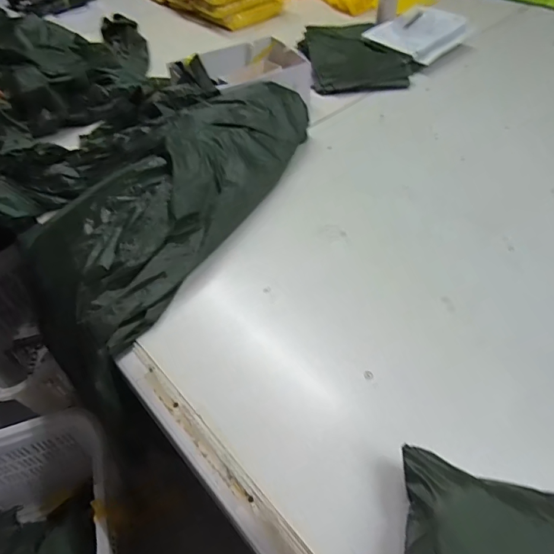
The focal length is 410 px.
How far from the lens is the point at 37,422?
3.669 ft

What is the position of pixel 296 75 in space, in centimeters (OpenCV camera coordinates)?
(5.6, -58.5, 120.1)

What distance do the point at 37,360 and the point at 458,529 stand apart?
1533mm

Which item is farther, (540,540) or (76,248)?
(76,248)

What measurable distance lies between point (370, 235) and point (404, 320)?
0.209 meters

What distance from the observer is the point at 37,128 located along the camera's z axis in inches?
45.79

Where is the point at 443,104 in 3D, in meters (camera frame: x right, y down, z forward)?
(0.482, -0.499, 1.197)

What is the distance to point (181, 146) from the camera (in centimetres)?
87.3

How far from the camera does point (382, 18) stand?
150.2cm

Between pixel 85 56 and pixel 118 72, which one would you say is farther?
pixel 85 56

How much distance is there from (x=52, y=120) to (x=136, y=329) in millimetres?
806

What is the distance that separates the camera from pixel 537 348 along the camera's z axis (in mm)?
694

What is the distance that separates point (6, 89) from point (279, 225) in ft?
3.837

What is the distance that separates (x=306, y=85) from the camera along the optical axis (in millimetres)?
1231

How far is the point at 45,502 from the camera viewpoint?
1.312m

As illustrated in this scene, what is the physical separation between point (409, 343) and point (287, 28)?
4.886 feet

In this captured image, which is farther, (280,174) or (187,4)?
(187,4)

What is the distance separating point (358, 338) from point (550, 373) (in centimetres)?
31.0

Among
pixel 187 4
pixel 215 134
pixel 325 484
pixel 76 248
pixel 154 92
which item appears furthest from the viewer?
pixel 187 4

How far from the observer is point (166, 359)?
2.296ft

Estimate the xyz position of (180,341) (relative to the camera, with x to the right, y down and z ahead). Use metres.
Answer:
(-0.169, 0.112, 0.720)

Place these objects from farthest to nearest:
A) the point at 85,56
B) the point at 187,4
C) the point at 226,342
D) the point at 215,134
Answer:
the point at 187,4 → the point at 85,56 → the point at 215,134 → the point at 226,342

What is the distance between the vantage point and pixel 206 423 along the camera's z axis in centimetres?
62.6
